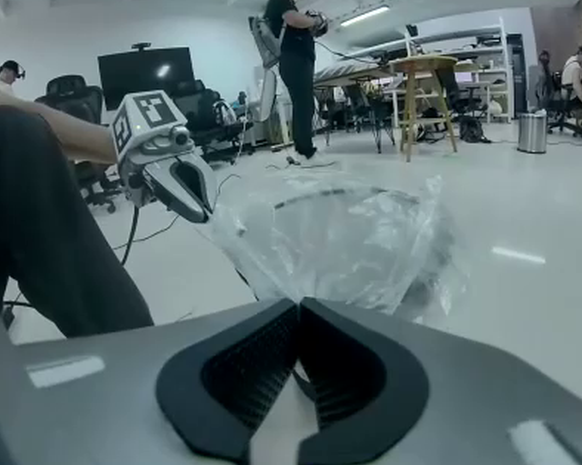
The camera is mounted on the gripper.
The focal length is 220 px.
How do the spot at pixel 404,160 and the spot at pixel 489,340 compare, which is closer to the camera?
The spot at pixel 489,340.
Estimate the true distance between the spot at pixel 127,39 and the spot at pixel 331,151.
3.31 meters.
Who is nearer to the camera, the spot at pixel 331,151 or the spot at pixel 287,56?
The spot at pixel 287,56.
